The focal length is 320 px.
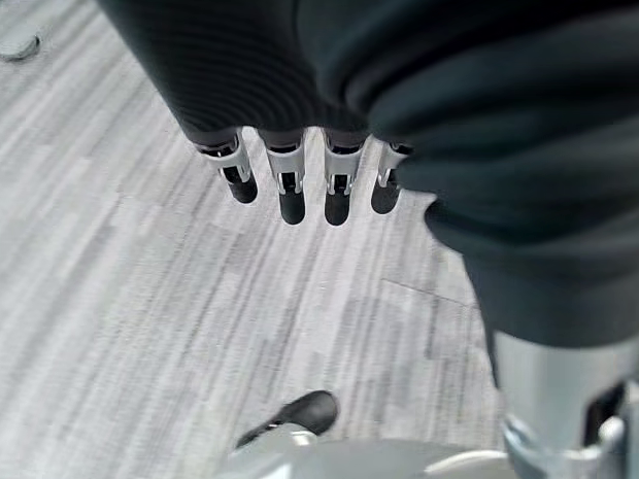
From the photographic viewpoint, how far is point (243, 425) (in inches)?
19.41

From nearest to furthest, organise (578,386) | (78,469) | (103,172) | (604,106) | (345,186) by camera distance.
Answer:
1. (604,106)
2. (578,386)
3. (345,186)
4. (78,469)
5. (103,172)

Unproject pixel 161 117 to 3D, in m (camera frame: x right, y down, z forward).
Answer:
(-0.352, -0.270, 0.743)

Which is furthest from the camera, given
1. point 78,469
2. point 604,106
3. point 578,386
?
point 78,469

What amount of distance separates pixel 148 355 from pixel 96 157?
1.451 ft

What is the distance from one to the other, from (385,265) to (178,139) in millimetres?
519

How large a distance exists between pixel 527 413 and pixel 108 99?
0.939 metres

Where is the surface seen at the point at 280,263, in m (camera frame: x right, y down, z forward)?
(-0.072, 0.045, 0.605)

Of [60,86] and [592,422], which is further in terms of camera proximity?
[60,86]

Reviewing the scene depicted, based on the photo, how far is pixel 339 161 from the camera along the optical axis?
13.8 centimetres

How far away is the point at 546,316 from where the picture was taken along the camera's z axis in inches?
2.45

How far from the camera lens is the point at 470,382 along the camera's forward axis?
20.40 inches

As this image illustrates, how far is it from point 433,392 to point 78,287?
642 millimetres

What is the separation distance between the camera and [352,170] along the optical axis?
5.78 inches

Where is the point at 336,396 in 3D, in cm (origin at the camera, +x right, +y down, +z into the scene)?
(2.8, 25.5, 51.1)

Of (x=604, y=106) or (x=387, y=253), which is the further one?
(x=387, y=253)

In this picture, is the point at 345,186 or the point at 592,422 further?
the point at 345,186

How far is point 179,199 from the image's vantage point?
2.163 feet

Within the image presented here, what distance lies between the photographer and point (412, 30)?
47 mm

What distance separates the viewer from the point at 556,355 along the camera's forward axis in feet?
0.217

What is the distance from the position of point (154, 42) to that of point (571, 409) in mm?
122

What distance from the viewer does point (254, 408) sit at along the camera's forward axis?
50.4 centimetres

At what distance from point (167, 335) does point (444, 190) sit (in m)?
0.591
